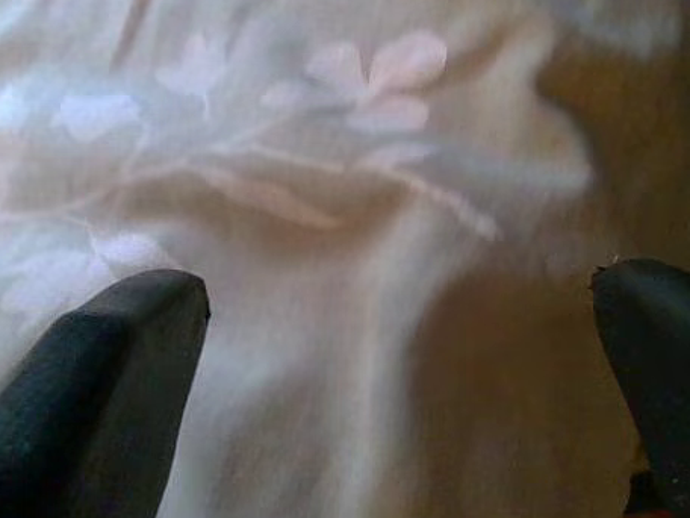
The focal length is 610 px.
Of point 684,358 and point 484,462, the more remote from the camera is point 484,462.
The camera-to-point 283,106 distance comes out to 15.3 centimeters.
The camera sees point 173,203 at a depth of 15.1 centimeters.
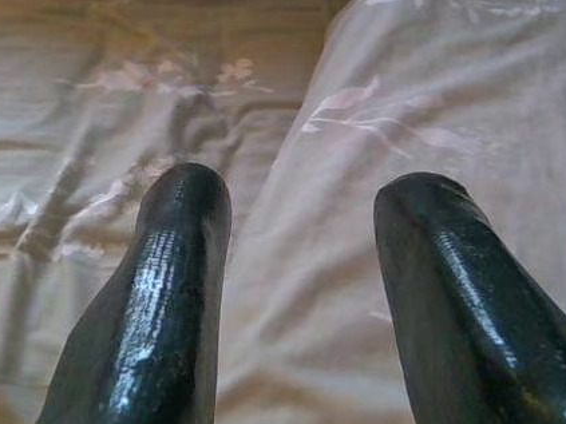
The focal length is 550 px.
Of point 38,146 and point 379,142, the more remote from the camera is point 38,146.
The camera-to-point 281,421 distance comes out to 23.7 centimeters.
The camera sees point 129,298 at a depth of 6.3 centimeters.
